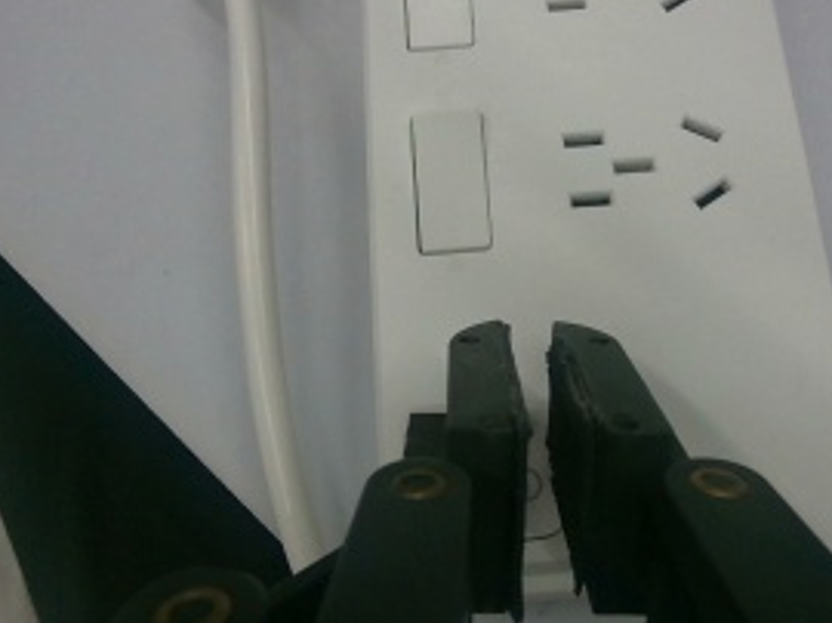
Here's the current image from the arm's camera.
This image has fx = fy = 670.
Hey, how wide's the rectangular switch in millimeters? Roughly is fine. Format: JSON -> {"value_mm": 14}
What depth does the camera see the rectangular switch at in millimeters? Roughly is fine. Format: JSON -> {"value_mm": 130}
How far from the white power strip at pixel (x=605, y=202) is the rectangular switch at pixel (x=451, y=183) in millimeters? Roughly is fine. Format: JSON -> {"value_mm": 30}
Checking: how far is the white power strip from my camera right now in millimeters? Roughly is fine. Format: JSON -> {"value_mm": 129}
